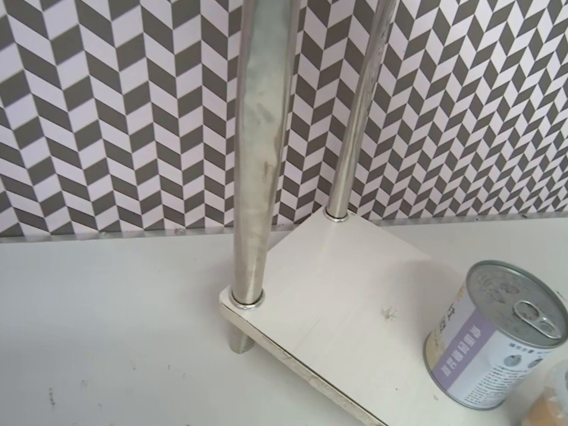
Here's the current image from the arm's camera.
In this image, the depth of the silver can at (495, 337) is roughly 25 centimeters.
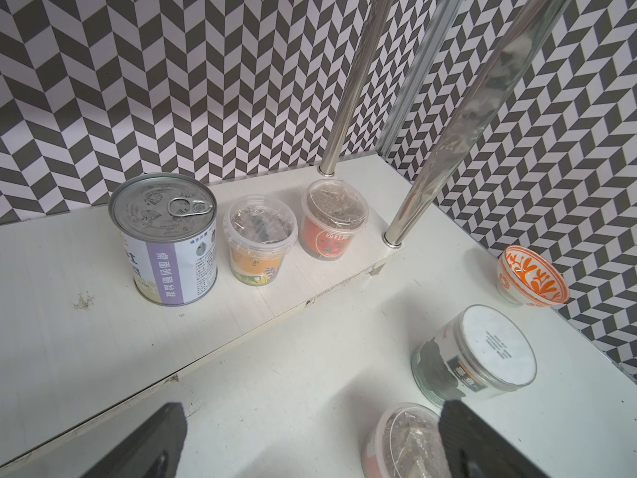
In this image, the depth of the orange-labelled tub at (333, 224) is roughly 29 centimeters.
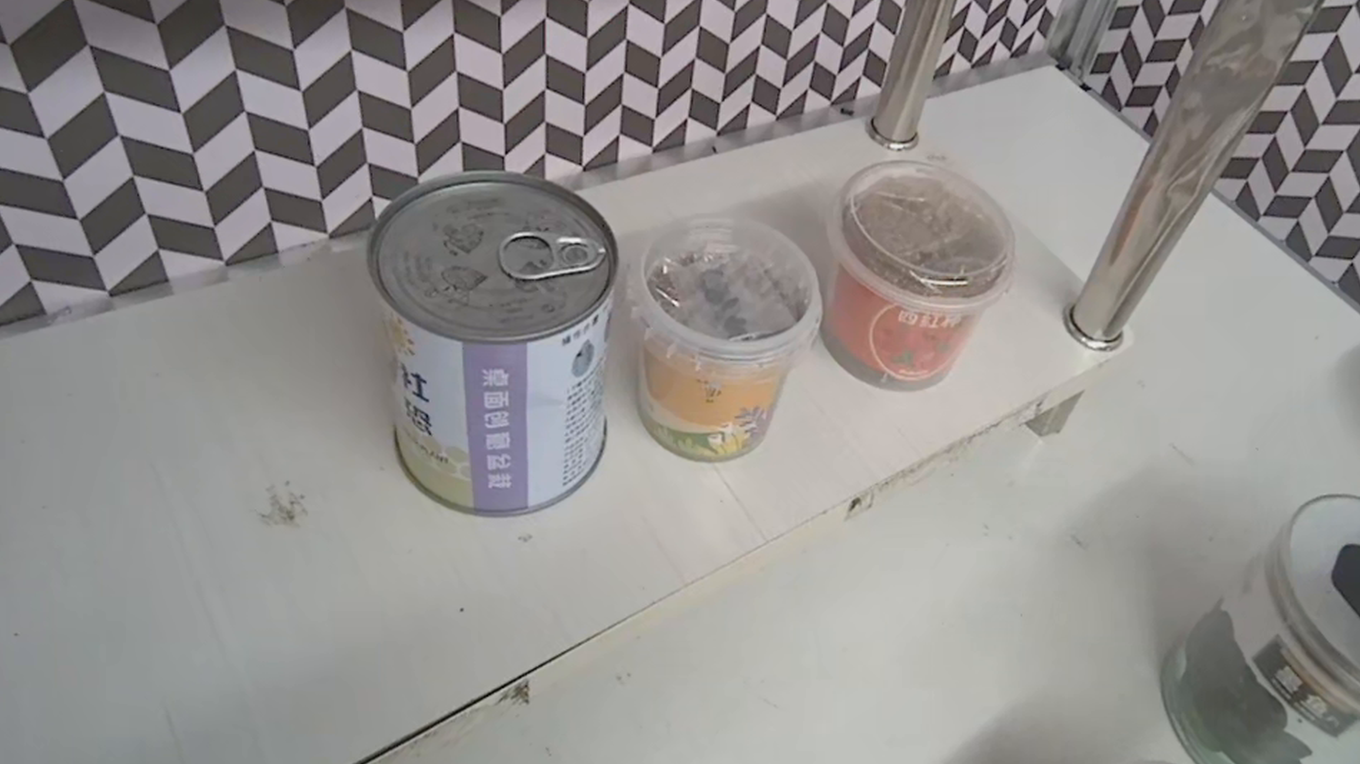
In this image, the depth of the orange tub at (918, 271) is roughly 37 centimeters.
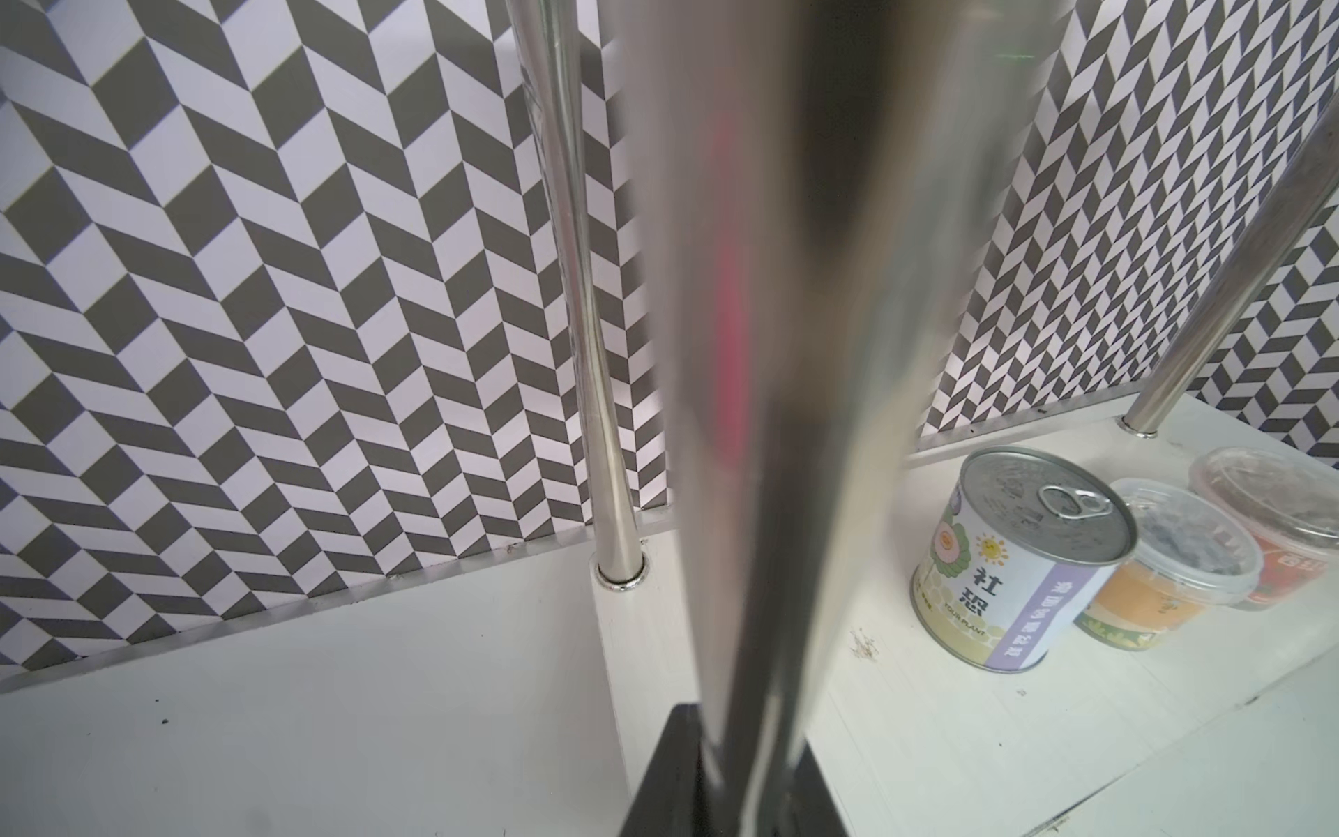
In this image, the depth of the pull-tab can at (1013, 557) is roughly 20 centimeters.
